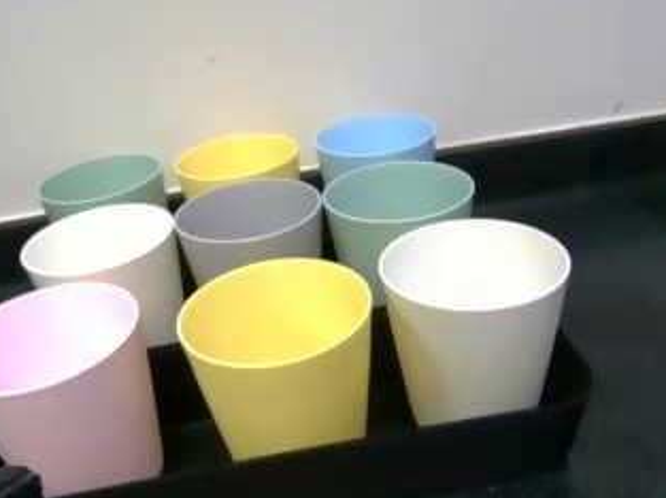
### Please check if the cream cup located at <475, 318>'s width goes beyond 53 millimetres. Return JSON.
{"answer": true}

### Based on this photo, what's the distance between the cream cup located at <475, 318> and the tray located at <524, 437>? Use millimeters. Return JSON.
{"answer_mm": 60}

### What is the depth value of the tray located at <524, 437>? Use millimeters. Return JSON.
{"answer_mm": 289}

